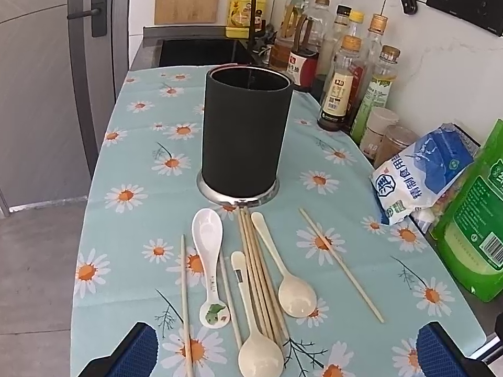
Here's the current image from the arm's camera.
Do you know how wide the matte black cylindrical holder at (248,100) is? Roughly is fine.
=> 10 centimeters
